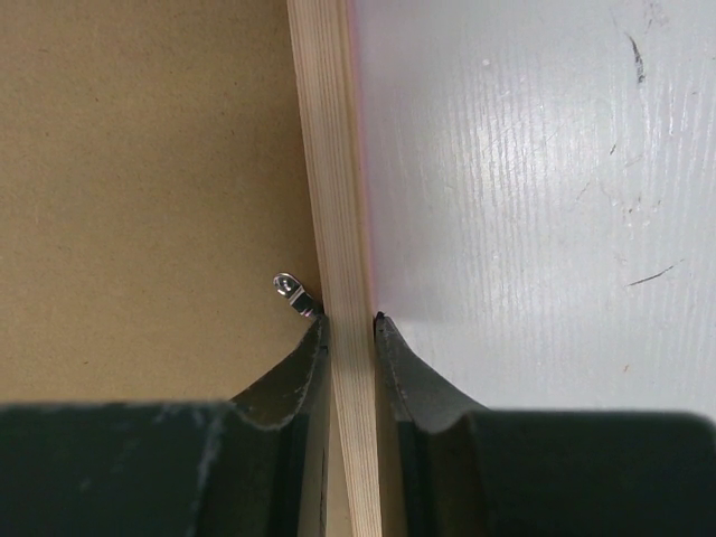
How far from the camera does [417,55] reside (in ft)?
0.44

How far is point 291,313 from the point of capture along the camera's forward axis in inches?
6.57

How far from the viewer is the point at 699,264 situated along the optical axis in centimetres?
14.5

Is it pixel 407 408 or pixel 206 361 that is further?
pixel 206 361

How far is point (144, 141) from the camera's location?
0.496ft

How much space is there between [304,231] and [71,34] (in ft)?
0.32

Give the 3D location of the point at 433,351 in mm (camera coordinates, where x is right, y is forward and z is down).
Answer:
(29, 162, 25)

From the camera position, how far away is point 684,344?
15.3 centimetres

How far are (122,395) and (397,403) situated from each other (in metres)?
0.16

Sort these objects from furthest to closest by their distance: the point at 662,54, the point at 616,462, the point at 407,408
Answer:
the point at 662,54 → the point at 407,408 → the point at 616,462

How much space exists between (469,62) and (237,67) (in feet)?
0.24

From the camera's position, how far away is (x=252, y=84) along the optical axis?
142 mm

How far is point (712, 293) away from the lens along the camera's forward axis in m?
0.15

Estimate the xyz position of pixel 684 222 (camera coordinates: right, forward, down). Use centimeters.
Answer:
(10.8, 14.2, -2.0)

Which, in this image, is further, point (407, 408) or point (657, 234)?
point (657, 234)

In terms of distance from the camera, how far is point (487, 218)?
0.479ft

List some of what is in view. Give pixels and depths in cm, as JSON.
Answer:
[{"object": "wooden strip", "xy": [330, 147], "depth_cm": 13.7}]

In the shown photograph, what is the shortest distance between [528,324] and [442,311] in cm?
3.1
